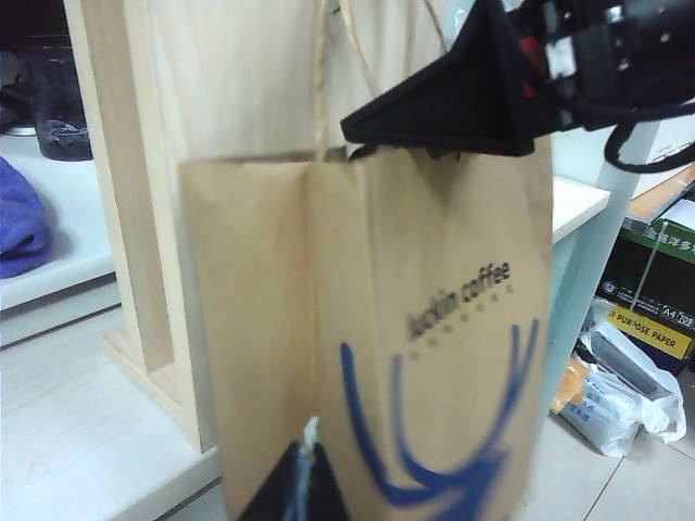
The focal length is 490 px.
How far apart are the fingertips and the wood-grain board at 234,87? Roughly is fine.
Roughly 0.17 m
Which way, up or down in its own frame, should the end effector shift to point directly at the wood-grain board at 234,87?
Up
